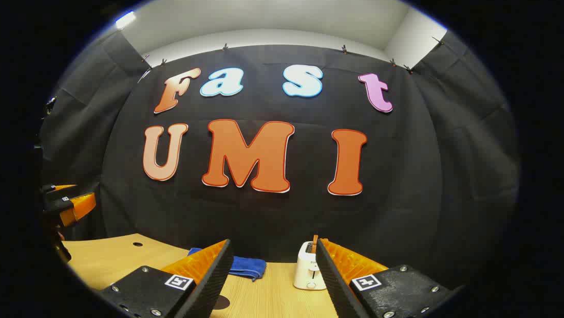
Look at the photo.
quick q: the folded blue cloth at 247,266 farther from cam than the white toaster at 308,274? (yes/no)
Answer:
yes
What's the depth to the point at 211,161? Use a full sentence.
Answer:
The camera sees the point at 211,161 at a depth of 596 mm.
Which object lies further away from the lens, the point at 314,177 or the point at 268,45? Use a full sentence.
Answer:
Comparing the point at 268,45 and the point at 314,177, the more distant object is the point at 268,45.
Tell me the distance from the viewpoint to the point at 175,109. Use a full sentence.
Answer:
The point at 175,109 appears at a camera distance of 642 mm.
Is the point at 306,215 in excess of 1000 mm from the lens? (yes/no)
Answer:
no
